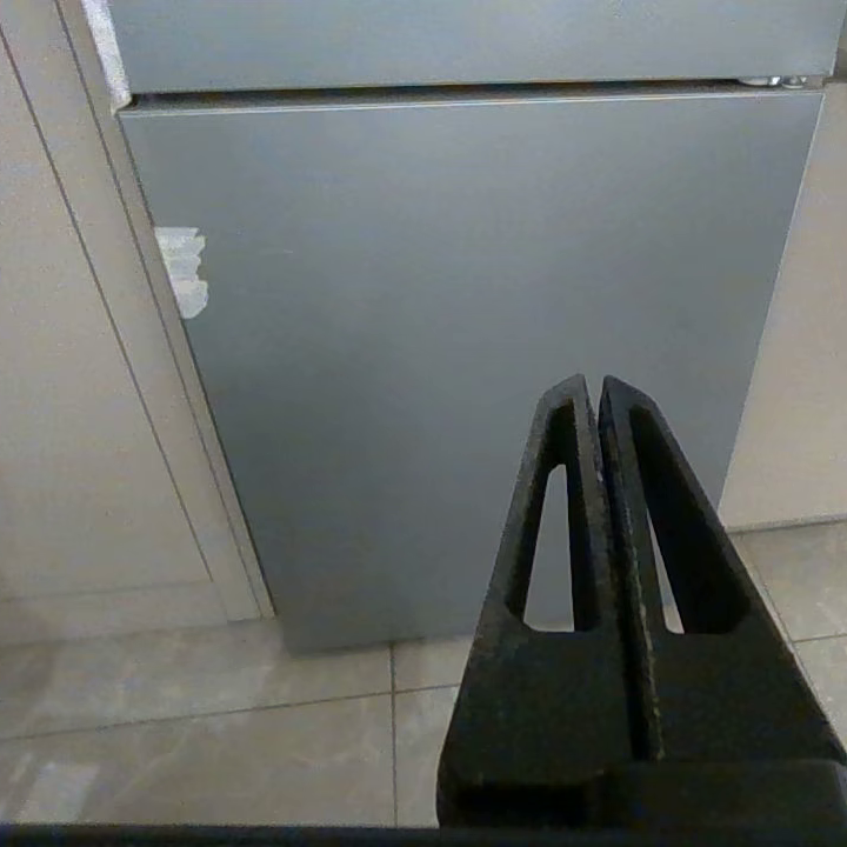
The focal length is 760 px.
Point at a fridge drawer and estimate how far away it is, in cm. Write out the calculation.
Position in the image: (217, 45)
Endpoints: (119, 46), (835, 46)
Span in pixels = 835 − 119 = 716 px
Actual span ≈ 57.4 cm
Distance from the camera = focal length × actual span ÷ span in pixels = 760 × 57.4 ÷ 716 = 60.9 cm
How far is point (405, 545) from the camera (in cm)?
92.7
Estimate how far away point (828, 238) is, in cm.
86.0
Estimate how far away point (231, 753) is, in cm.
94.6
